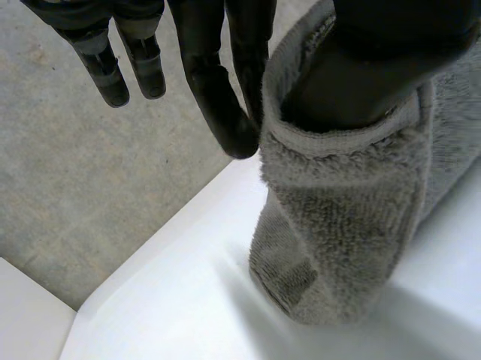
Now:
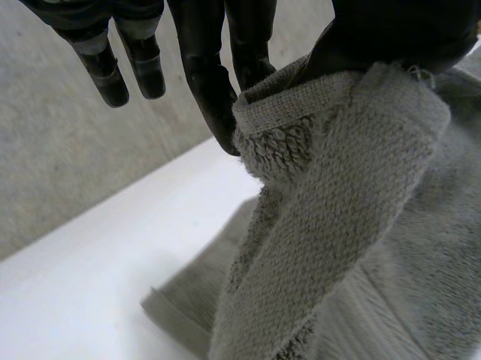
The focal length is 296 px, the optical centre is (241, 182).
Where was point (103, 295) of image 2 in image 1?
[223, 247]
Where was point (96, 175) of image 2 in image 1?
[198, 160]
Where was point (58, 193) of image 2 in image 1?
[172, 181]
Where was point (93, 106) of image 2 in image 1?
[184, 101]
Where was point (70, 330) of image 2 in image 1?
[204, 275]
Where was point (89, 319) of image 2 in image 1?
[216, 265]
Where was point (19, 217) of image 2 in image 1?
[149, 206]
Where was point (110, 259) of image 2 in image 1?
[223, 221]
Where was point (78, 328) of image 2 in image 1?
[210, 272]
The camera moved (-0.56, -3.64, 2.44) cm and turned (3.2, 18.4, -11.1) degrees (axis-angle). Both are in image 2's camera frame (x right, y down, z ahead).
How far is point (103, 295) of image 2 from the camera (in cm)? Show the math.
Same point in image 1: (223, 247)
Lens distortion: small
Without the rotation = (223, 247) rotated by (-3.2, -18.4, 11.1) degrees = (106, 256)
Shift in y = 256 - 295 = -39 px
Pixels from centre = 256 - 182 = 74 px
Depth = (focal length * move down - pixels from centre * move ahead) / shift = (296 * (-3.64) - 74 * 2.44) / (-39) = (-1077.44 - 180.56) / (-39) = -1258 / (-39) = 32.3 cm
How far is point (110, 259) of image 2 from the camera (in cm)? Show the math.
Same point in image 1: (223, 221)
Lens distortion: small
Without the rotation = (223, 221) rotated by (-3.2, -18.4, 11.1) degrees = (112, 227)
Shift in y = 227 - 259 = -32 px
Pixels from centre = 227 - 182 = 45 px
Depth = (focal length * move down - pixels from centre * move ahead) / shift = (296 * (-3.64) - 45 * 2.44) / (-32) = (-1077.44 - 109.8) / (-32) = -1187.24 / (-32) = 37.1 cm
